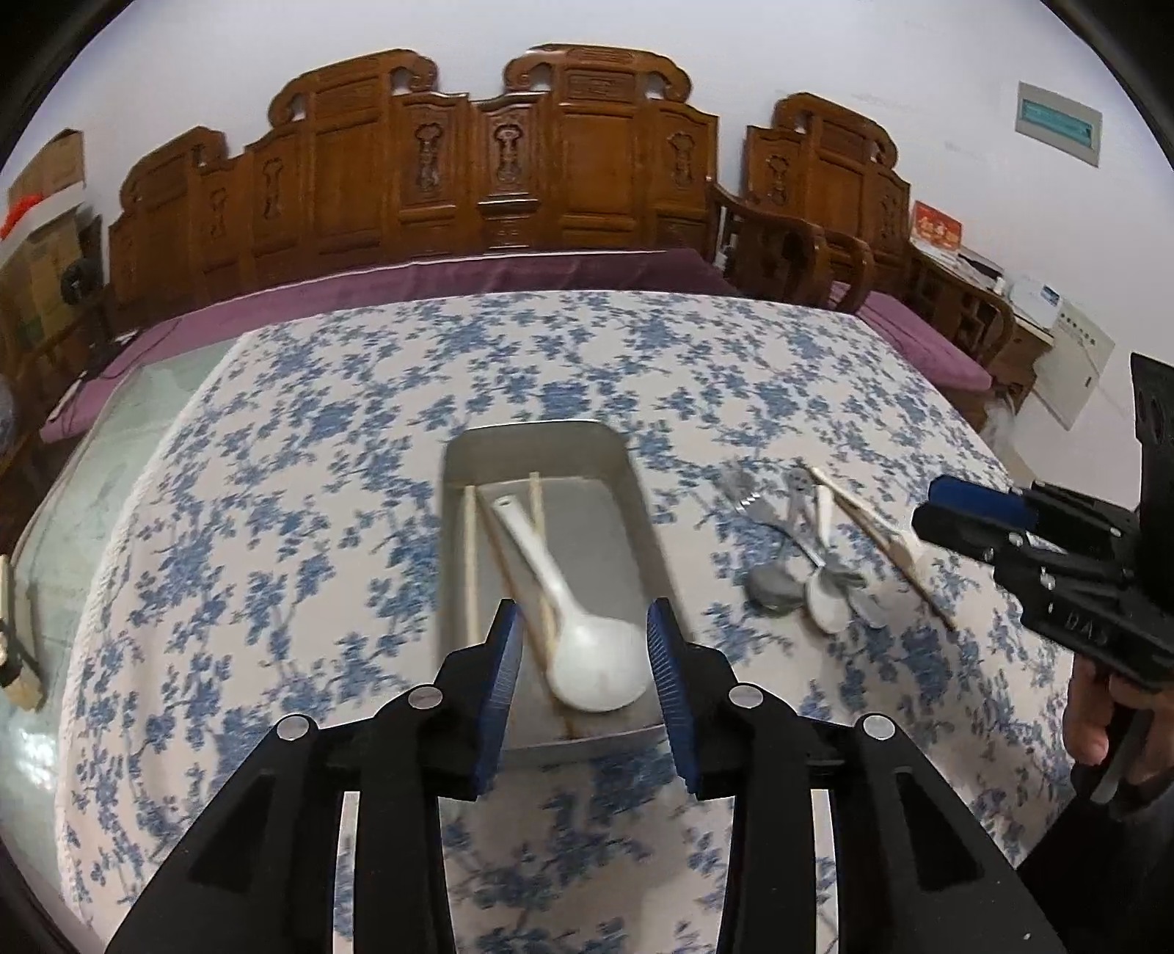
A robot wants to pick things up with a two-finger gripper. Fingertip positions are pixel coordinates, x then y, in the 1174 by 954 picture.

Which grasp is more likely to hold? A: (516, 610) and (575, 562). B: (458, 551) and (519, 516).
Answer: A

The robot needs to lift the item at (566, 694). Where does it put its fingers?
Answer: [[523, 600], [580, 585]]

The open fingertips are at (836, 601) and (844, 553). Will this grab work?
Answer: Yes

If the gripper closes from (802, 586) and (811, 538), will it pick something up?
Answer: No

